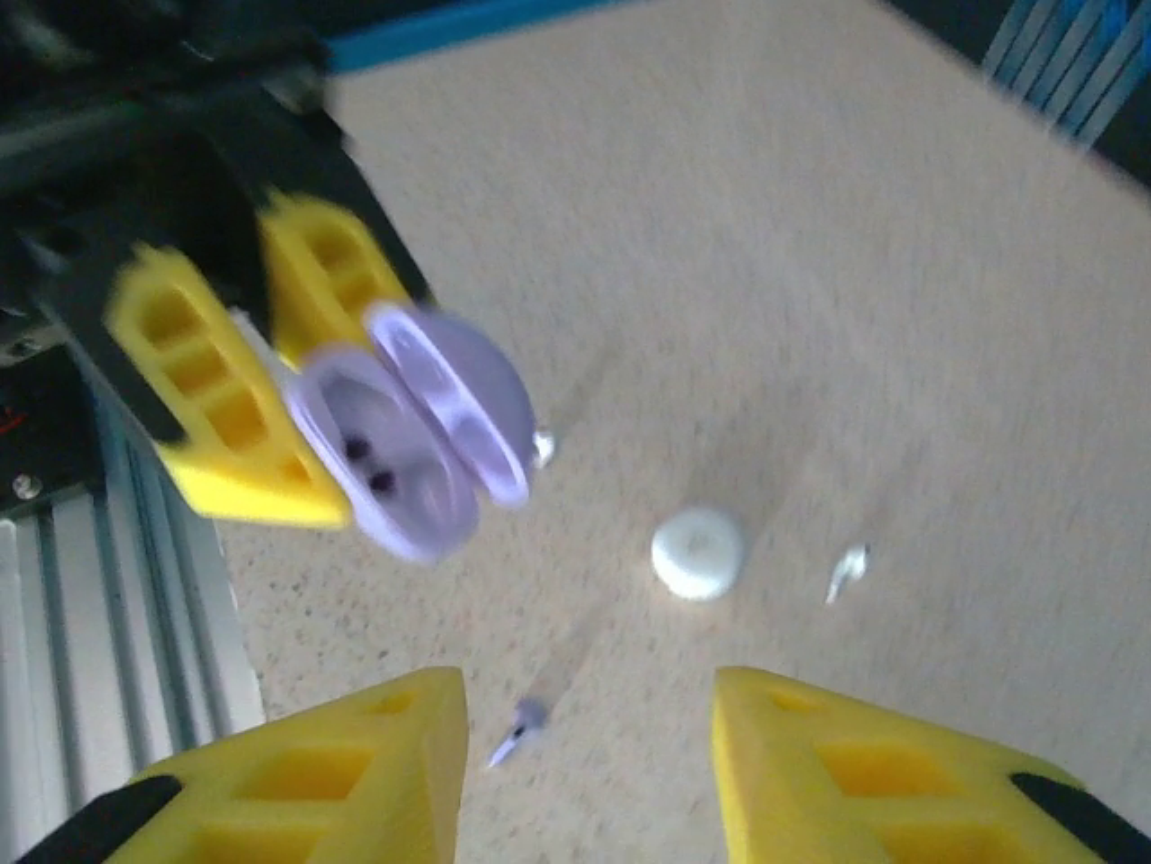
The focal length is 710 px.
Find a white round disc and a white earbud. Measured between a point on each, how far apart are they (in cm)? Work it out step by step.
White round disc: pixel (696, 553), depth ≈ 36.7 cm
White earbud: pixel (846, 569), depth ≈ 37.9 cm
Gap in the image plane ≈ 8.4 cm
Depth gap = 37.9 − 36.7 = 1.2 cm
Total distance = √(gap in the image plane² + depth gap²) = √(8.4² + 1.2²) = 8.5 cm
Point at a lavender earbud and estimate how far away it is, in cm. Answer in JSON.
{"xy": [518, 729], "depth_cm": 34.1}
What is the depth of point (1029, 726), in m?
0.341
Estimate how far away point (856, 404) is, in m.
0.440
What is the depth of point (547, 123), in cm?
58.9
